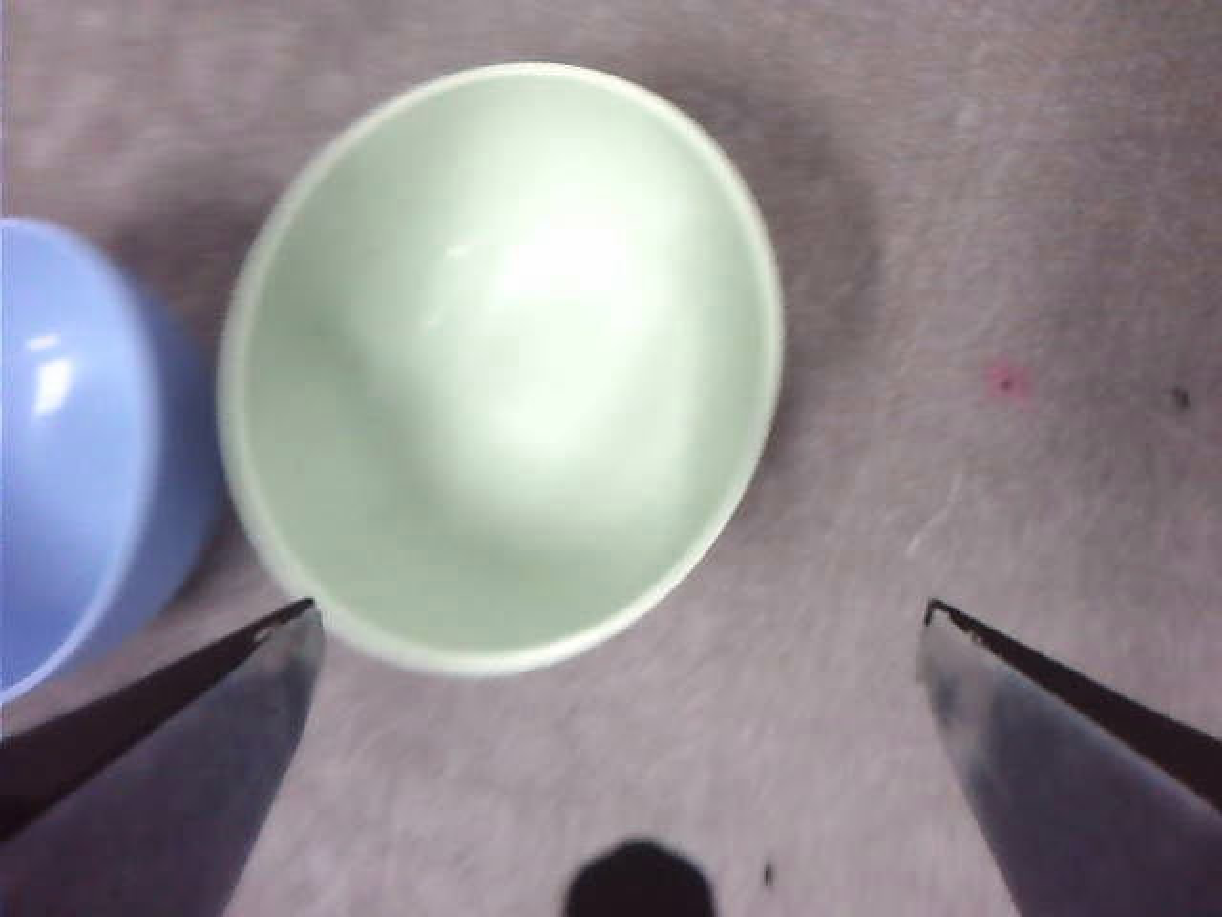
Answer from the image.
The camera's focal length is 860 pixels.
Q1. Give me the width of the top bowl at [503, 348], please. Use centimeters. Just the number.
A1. 14.0

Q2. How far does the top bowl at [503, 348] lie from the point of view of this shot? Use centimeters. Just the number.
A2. 24.8

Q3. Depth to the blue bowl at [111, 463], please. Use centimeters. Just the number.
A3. 29.2

